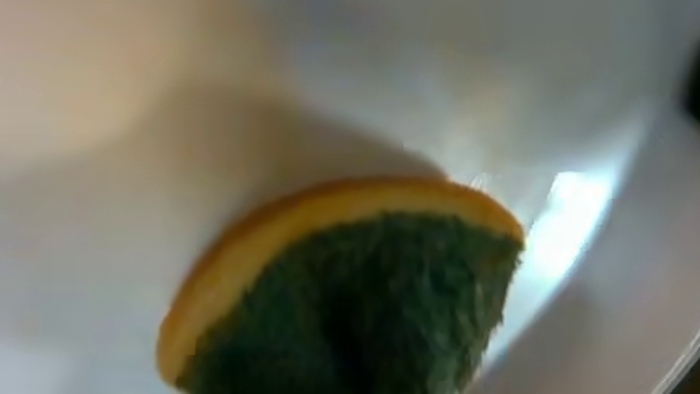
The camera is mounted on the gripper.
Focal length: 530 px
[INFO] farther from viewpoint pixel (192, 74) vs pixel (648, 114): Pixel (648, 114).
[INFO] camera-to-pixel (604, 5) distance: 3.7 in.
[INFO] sponge pixel: (355, 321)
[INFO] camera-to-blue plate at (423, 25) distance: Not found.
